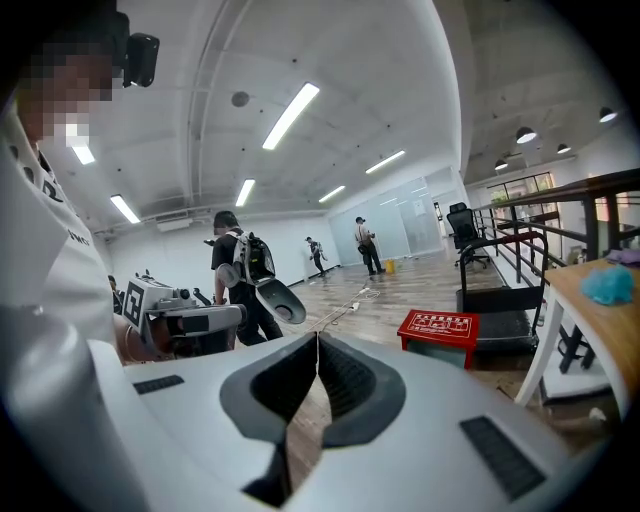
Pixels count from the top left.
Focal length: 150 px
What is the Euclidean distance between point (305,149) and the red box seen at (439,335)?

~4.58 metres

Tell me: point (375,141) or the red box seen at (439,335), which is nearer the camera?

the red box seen at (439,335)

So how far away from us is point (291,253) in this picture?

~5.79 metres

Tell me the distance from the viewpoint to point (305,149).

~3.55 metres

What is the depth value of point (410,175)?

~4.09 metres

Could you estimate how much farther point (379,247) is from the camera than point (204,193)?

~1.82 metres

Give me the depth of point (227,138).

~2.28 metres

